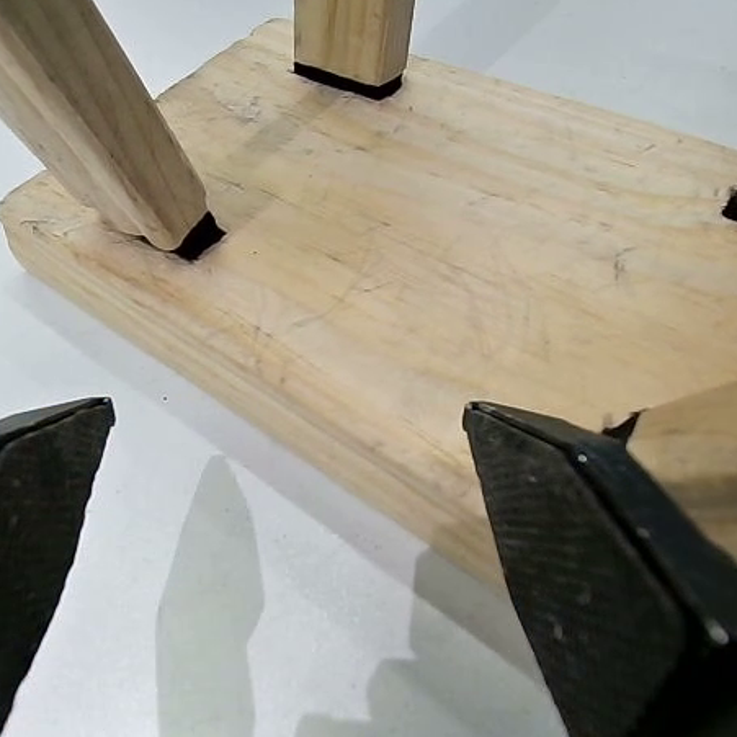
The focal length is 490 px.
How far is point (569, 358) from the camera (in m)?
0.116
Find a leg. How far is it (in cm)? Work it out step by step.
Pixel: (352, 13)
Edges: (296, 35), (409, 35)
Span in the image = 409 - 296 = 113 px
Real span ≈ 3.9 cm
Distance from the camera = focal length × real span / span in the image = 490 × 3.9 / 113 = 16.9 cm
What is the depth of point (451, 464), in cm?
10.1
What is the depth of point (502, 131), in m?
0.165
